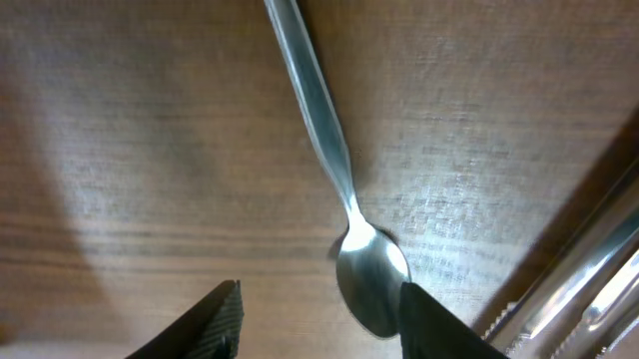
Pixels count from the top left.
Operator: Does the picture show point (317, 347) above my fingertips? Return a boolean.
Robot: False.
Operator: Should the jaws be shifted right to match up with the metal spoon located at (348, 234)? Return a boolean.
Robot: True
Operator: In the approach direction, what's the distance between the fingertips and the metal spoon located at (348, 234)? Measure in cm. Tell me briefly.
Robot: Around 3.1 cm forward.
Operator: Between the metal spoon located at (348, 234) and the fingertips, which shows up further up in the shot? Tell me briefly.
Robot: The metal spoon located at (348, 234) is further up in the shot.
